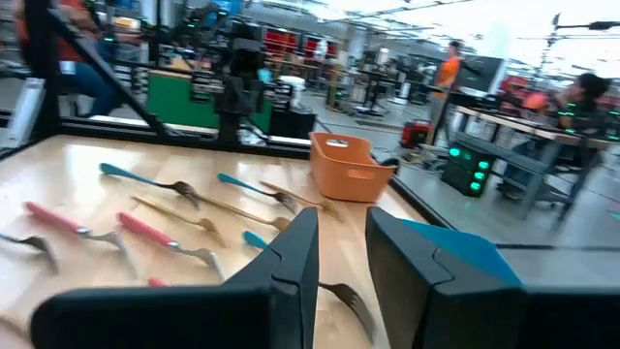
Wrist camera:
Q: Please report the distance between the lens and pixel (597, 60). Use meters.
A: 3.35 m
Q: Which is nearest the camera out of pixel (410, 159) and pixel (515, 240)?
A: pixel (515, 240)
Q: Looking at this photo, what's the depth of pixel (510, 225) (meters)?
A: 2.89 m
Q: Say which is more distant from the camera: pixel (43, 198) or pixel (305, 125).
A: pixel (305, 125)
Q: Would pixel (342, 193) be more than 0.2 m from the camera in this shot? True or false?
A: true
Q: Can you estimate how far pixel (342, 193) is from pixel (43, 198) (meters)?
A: 0.45 m
